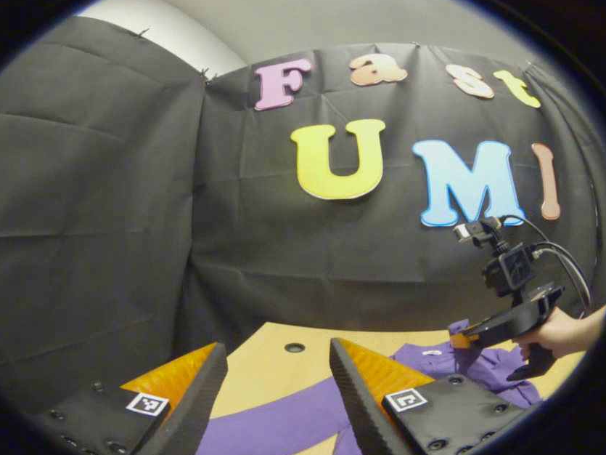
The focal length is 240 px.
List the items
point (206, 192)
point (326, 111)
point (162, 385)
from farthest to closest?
point (206, 192) > point (326, 111) > point (162, 385)

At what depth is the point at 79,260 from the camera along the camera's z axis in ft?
1.639

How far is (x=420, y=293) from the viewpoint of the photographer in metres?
0.674

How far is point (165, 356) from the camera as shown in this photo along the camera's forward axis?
0.758m

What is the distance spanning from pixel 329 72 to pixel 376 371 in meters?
1.276

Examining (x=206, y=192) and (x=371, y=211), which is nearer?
(x=371, y=211)

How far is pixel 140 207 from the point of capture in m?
0.781

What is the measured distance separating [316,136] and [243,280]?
0.737m

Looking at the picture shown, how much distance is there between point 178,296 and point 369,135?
1147 mm

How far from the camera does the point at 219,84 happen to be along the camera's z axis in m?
1.120

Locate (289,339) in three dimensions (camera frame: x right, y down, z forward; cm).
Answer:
(-3.1, 38.8, 63.2)

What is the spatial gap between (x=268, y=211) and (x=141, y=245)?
0.549 m

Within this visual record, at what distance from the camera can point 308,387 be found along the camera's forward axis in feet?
1.242

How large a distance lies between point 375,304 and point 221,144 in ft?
3.473

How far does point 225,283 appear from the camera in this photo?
3.067 ft

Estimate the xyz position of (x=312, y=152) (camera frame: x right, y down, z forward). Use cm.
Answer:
(4.3, -33.6, 88.2)

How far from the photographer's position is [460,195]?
2.103 feet

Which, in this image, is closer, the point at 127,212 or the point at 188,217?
the point at 127,212

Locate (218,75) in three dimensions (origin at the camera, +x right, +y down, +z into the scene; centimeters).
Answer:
(-55.8, -126.1, 124.8)

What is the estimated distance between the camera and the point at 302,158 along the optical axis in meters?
0.890

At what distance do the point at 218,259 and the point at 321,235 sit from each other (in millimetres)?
475

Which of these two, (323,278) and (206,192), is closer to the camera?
(323,278)

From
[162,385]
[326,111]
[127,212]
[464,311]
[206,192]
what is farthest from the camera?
[206,192]
